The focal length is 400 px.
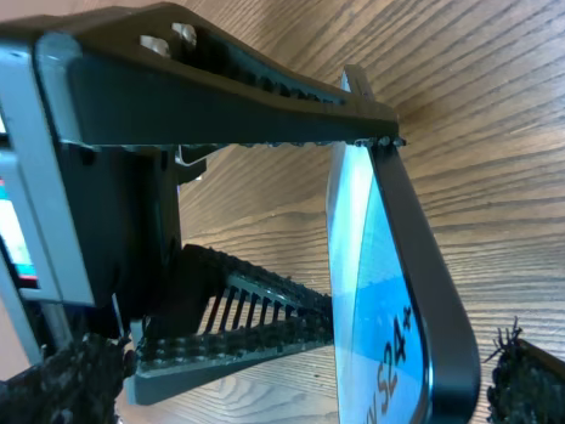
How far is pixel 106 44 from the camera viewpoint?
79 mm

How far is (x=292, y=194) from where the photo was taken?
316 mm

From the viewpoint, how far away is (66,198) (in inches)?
3.61

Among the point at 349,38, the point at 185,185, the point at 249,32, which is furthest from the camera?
the point at 185,185

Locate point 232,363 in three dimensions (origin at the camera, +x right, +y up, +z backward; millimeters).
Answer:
(-17, -52, -137)

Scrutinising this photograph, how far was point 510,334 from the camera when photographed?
8.00 inches

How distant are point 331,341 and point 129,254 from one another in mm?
77

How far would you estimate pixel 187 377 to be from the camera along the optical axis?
0.447 ft

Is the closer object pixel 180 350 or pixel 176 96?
pixel 176 96

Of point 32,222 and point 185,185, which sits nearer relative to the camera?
point 32,222

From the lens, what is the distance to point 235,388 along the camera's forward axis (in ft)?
1.462

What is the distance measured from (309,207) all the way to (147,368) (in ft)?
0.630

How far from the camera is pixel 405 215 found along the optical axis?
7.8cm

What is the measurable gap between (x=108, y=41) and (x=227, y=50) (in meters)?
0.041

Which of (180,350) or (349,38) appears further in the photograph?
(349,38)

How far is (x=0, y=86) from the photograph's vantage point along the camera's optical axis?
79 mm

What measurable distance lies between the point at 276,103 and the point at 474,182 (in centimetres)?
15.4

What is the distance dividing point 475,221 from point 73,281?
0.189 m

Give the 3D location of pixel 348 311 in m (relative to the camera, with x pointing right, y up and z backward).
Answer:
(0.020, -0.030, -0.116)

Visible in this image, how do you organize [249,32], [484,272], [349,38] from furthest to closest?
[249,32] → [349,38] → [484,272]

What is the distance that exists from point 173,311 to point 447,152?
0.162 meters

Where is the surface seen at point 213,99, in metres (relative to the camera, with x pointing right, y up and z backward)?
(-0.015, 0.024, -0.086)

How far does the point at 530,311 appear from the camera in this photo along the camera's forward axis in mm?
194
